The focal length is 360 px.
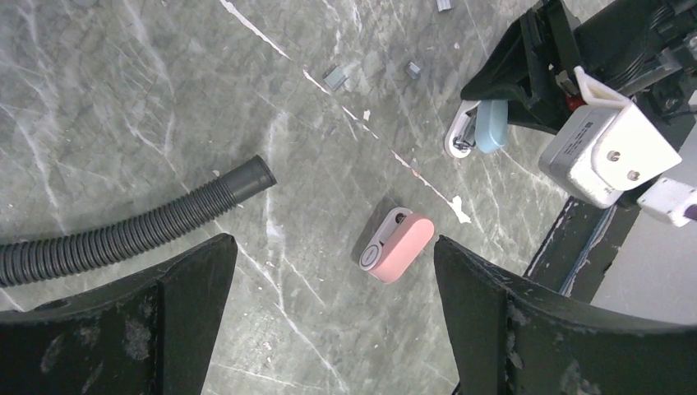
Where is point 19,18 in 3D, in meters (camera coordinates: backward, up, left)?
(-0.206, 0.106, 0.191)

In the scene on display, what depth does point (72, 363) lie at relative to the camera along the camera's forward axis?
0.202 feet

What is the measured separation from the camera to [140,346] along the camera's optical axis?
0.081 meters

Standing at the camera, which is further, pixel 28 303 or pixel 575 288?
pixel 575 288

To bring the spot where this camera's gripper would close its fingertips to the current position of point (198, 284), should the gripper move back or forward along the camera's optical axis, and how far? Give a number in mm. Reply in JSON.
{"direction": "back", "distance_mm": 37}

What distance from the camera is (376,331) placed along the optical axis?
32.8 centimetres

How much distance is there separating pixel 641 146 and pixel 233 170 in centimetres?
23.8

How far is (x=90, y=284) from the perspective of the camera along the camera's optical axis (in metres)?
0.236

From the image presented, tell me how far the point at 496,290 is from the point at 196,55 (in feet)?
0.795

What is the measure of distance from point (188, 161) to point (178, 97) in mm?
44

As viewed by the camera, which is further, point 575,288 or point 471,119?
point 575,288

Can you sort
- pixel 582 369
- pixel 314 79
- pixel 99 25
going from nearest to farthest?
1. pixel 582 369
2. pixel 99 25
3. pixel 314 79

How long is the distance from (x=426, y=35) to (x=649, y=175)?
202 millimetres

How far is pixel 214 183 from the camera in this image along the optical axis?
0.240 m

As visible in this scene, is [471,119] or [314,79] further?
[471,119]

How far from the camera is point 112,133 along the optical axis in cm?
23.0

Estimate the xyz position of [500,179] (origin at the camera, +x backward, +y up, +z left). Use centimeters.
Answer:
(-36.2, 2.0, -15.6)

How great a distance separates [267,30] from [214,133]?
85 mm

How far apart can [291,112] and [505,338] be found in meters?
0.230

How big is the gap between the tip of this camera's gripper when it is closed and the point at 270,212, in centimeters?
13.8

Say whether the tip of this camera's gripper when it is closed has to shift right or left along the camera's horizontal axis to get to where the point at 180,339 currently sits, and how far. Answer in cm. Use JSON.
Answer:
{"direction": "left", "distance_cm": 4.2}

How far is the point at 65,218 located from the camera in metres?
0.226

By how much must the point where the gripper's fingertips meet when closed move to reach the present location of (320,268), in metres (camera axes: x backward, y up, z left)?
(-0.149, -0.040, 0.017)

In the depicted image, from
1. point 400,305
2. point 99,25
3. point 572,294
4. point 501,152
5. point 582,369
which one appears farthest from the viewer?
point 572,294

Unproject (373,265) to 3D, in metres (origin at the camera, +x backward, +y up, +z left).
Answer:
(-0.289, -0.053, -0.021)

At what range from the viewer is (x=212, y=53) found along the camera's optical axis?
247 millimetres

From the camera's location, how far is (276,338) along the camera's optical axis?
11.46 inches
